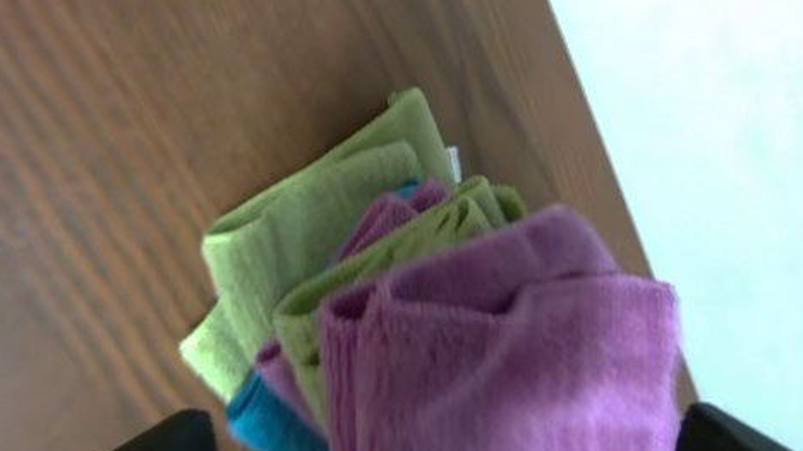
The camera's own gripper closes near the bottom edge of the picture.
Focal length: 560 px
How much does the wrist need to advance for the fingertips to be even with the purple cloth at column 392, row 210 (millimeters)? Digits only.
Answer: 138
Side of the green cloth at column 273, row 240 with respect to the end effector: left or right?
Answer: left
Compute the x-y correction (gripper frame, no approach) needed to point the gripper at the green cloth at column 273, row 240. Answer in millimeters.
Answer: left 69 and down 33
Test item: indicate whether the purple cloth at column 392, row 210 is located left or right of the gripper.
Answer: left
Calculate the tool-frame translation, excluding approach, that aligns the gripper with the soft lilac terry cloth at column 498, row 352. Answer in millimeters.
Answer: right 19 and down 30
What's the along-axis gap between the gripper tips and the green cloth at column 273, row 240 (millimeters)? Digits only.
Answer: 140
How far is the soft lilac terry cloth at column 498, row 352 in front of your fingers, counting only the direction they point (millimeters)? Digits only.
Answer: 62
